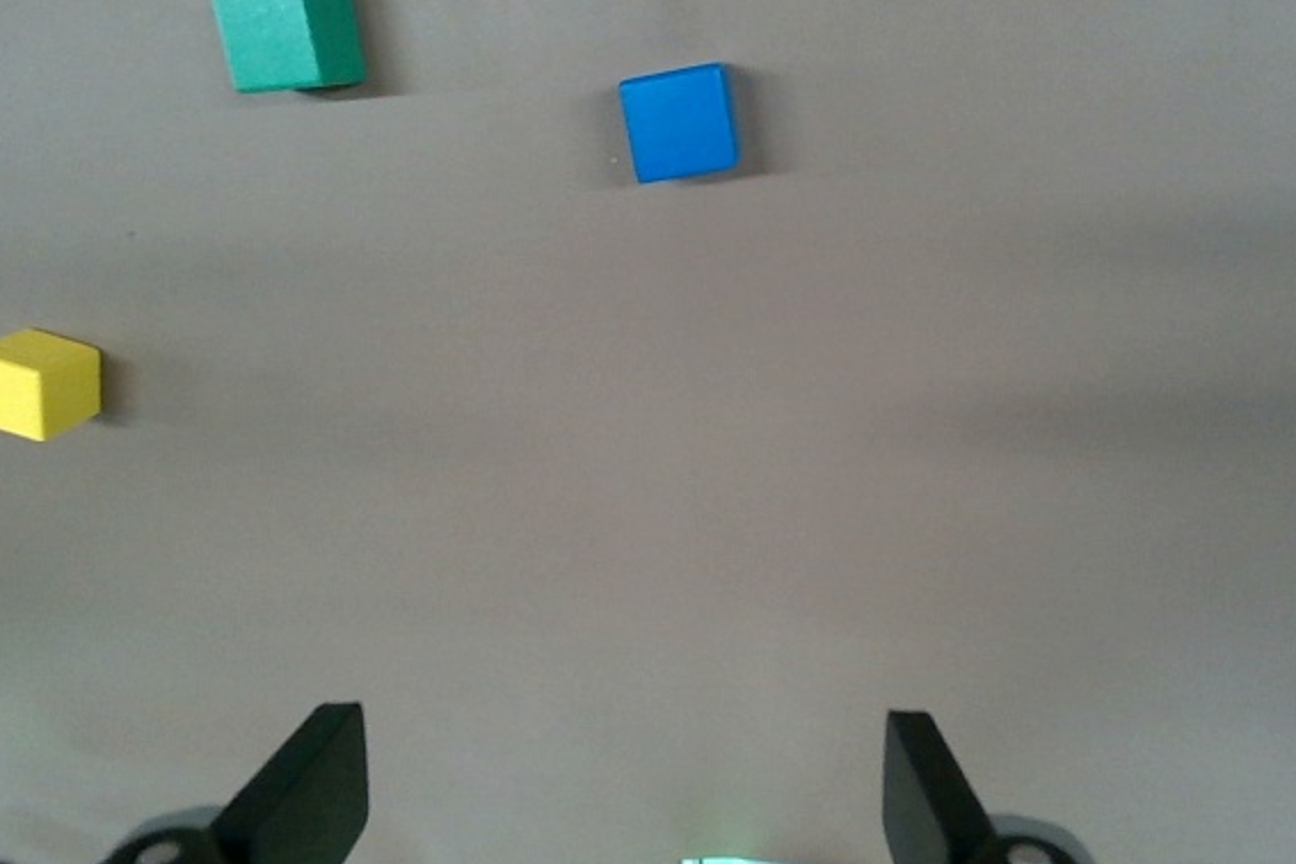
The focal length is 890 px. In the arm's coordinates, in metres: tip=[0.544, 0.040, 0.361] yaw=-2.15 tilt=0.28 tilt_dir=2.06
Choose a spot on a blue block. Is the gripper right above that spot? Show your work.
Blue block: at (680, 108)
Spot straight below the gripper: (754, 288)
Gap right in the picture: about -0.034 m
Gap up in the picture: about 0.097 m
Picture right, in the arm's axes = (cos(yaw), sin(yaw)) = (cos(-2.15), sin(-2.15)) = (-0.547, -0.837)
Picture up, in the arm's axes = (-sin(yaw), cos(yaw)) = (0.837, -0.547)
Move = gap right * picture right + gap up * picture up = -0.034 * (-0.547, -0.837) + 0.097 * (0.837, -0.547) = (0.100, -0.025) m
Target = tip + move = (0.544, 0.040) + (0.100, -0.025) = (0.644, 0.015) m
Distance to move = sqrt(0.100^2 + (-0.025)^2) = 0.103 m
Lined up (within 0.02 m)? 0.103 >= 0.02, so no
